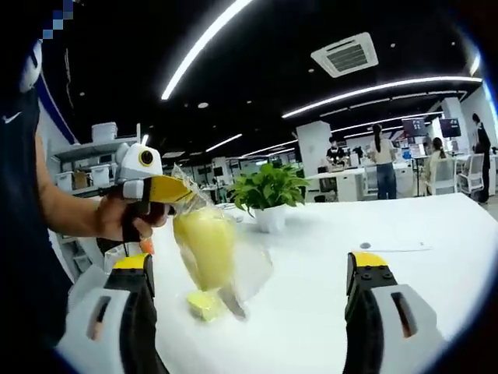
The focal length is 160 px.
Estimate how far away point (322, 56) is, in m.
1.54
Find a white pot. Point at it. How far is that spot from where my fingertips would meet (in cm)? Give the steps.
Where the fingertips would meet: pixel (263, 250), depth ≈ 12.8 cm
White pot: pixel (270, 220), depth ≈ 73.5 cm
Ahead = object depth − fingertip depth = 73.5 − 12.8 = 60.7 cm
Right of the fingertips ≈ 8.1 cm
Down from the fingertips ≈ 11.1 cm
Straight-line distance = √(ahead² + right² + down²) = √(60.7² + 8.1² + 11.1²) = 62.2 cm
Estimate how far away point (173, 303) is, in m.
0.31
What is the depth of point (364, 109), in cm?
406.4
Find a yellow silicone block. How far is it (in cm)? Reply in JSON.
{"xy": [205, 234], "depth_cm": 11.1}
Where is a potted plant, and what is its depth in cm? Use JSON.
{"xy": [265, 191], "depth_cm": 64.7}
